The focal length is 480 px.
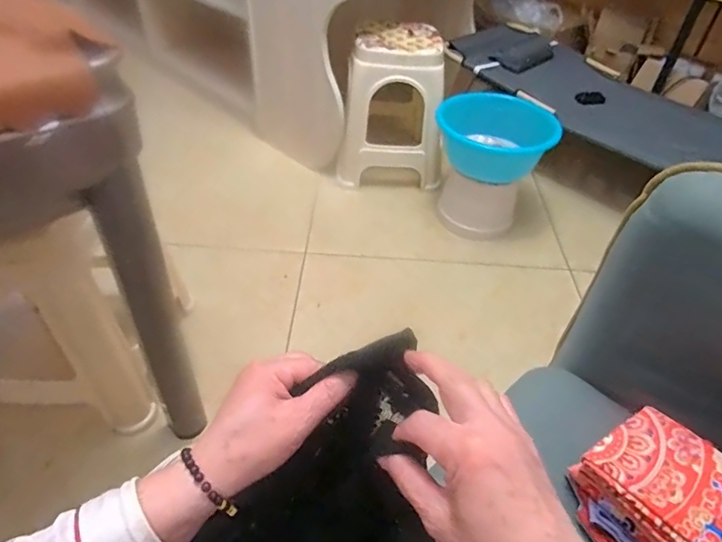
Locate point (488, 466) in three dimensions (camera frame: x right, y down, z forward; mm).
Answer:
(69, 105, 255)

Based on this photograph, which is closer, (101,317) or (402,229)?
(101,317)

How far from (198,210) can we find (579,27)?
1712 mm

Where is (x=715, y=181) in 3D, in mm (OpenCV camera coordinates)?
(378, -96, 493)

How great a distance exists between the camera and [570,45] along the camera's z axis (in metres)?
2.026

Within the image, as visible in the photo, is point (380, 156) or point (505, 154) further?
point (380, 156)

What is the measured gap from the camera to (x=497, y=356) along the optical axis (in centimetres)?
115.1

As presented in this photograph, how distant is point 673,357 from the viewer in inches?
22.26

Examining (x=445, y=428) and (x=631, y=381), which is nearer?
(x=445, y=428)

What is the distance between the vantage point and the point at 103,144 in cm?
56.2

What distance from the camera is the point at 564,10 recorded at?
6.566 feet

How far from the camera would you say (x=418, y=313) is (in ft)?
4.184

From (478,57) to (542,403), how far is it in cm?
140.8

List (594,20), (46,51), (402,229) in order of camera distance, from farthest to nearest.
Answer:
(594,20), (402,229), (46,51)

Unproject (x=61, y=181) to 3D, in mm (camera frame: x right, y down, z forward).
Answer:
(-332, -99, 556)

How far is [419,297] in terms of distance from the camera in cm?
131.5

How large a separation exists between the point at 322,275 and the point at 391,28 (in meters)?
0.819

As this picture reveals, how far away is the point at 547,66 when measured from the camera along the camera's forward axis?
5.881ft

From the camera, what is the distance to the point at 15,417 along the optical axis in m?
1.026

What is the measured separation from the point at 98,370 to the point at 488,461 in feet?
3.020

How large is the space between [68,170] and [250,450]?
416mm

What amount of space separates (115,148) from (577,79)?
1735mm

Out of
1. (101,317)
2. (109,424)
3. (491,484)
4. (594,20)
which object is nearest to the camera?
(491,484)
